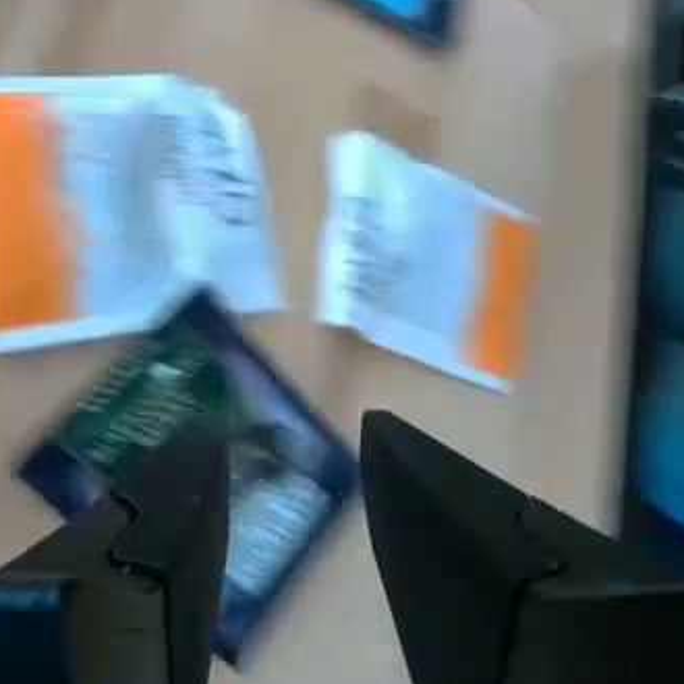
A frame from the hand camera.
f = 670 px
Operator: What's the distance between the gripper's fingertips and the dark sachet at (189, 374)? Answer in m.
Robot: roughly 0.068 metres
